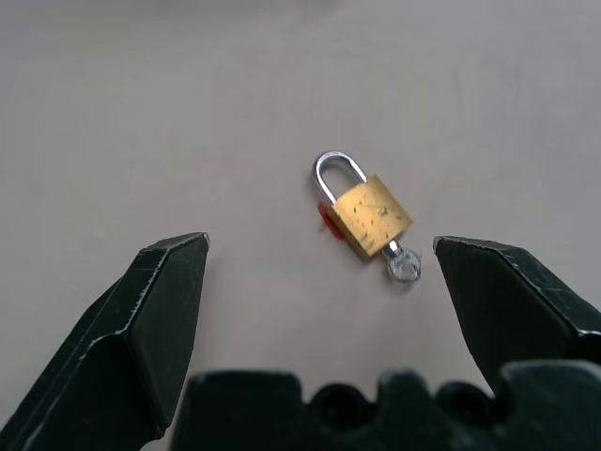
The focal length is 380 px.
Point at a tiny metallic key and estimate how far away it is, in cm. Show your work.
Location: (370, 218)
Opposite edges: (320, 155), (418, 278)
Size in pixels = sqrt((418 - 320)^2 + (278 - 155)^2) = 157 px
Real size: about 5.6 cm
Distance = focal length * real size / size in pixels = 380 * 5.6 / 157 = 13.6 cm
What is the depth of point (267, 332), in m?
0.113
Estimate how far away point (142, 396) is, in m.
0.063
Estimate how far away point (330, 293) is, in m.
0.122
